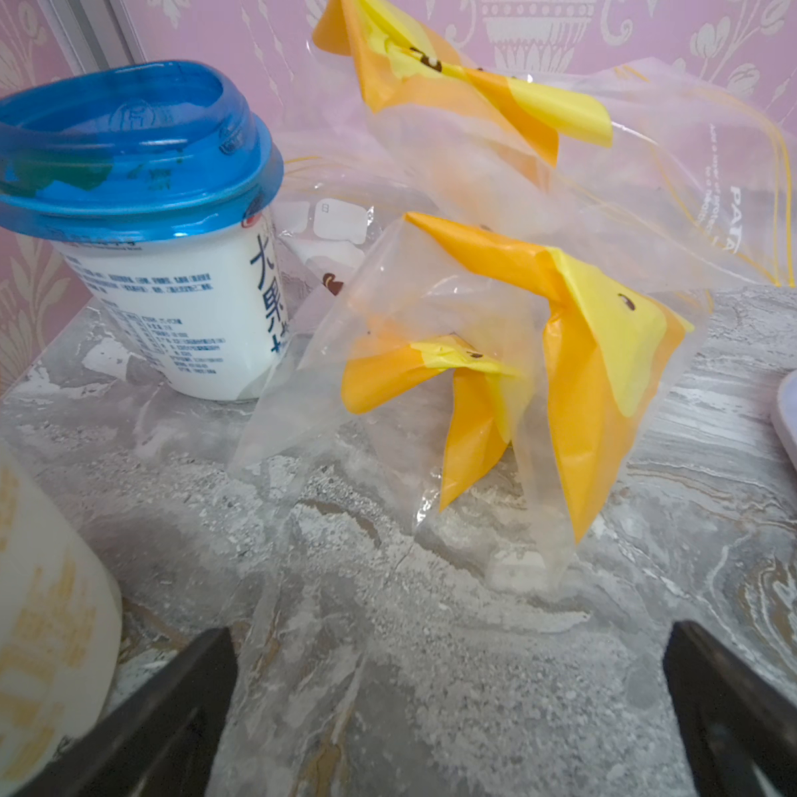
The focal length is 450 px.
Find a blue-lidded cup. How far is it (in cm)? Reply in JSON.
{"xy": [132, 164], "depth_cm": 13.9}
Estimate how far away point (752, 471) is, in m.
0.192
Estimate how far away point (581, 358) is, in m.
0.124
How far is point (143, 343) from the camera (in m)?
0.191
